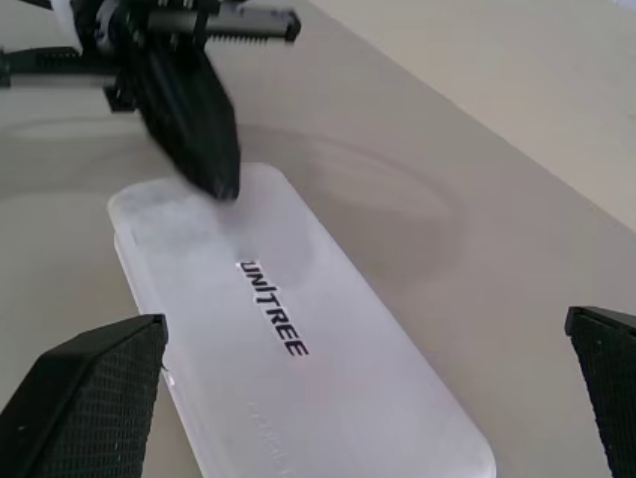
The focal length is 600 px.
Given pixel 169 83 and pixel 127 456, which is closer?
pixel 127 456

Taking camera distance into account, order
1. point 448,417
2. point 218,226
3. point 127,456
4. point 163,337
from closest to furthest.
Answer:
point 127,456 → point 163,337 → point 448,417 → point 218,226

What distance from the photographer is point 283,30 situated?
0.271 meters

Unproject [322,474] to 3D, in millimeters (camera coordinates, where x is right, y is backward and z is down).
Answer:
(2, -188, 77)

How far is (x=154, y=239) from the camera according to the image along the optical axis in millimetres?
268

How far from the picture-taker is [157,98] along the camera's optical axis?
9.08 inches

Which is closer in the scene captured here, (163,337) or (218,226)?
(163,337)

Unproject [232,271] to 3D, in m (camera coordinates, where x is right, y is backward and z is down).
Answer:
(-0.037, -0.256, 0.014)

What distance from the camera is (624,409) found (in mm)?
82

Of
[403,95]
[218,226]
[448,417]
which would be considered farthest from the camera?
[403,95]

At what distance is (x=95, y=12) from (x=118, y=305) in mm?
124

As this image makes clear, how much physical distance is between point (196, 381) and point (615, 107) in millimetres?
458

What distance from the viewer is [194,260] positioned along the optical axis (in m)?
0.259

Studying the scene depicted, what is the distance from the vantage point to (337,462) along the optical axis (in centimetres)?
19.2

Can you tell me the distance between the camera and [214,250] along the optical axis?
0.265 metres

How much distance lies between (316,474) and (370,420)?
0.097 feet

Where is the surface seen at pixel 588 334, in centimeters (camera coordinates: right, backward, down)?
(4.3, -9.3, 1.5)

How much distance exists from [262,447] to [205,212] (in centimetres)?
12.7

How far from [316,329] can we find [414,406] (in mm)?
50

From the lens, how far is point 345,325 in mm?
240

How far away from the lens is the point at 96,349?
0.077 meters

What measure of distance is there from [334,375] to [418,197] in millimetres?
165

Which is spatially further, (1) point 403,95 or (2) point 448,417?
(1) point 403,95
